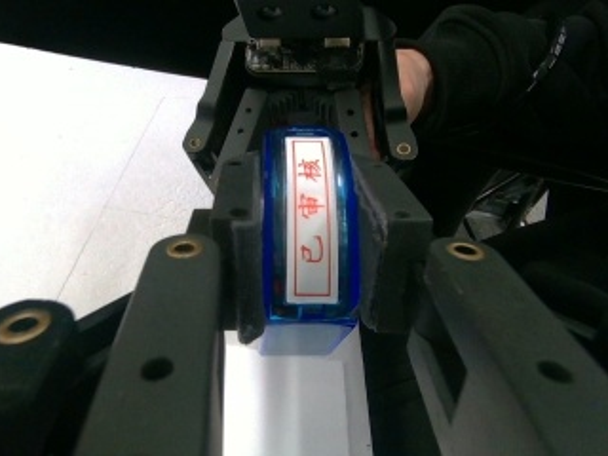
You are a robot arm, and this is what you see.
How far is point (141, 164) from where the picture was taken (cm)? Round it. Point (141, 164) sits about 36 centimetres away.
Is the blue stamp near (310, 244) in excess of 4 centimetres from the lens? yes
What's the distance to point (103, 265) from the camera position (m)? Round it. Its depth is about 0.28 metres.
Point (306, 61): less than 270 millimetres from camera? yes
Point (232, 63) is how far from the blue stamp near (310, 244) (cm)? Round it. Best guess: 12 centimetres.
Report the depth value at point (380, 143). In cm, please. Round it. The depth is 17 centimetres.
